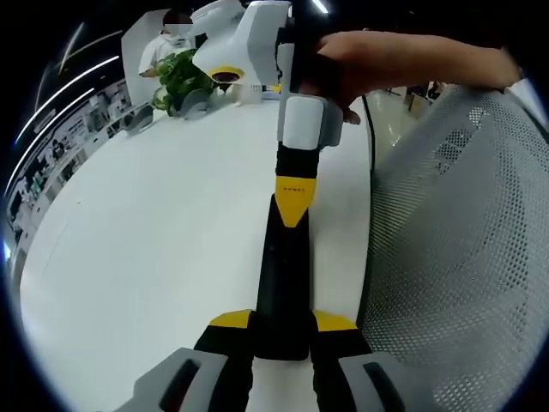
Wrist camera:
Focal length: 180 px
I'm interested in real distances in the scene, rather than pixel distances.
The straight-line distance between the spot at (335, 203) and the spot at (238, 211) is 10.4 centimeters.
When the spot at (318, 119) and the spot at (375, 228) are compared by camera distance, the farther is the spot at (375, 228).
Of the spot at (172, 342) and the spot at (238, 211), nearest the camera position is the spot at (172, 342).
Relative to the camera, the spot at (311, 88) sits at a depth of 7.3 centimeters.
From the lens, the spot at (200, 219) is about 18.3 centimeters away.
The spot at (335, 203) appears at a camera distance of 18.7 centimeters.
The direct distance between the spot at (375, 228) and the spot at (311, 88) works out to 14.9 centimeters.
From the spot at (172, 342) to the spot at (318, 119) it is 19.0 centimeters.
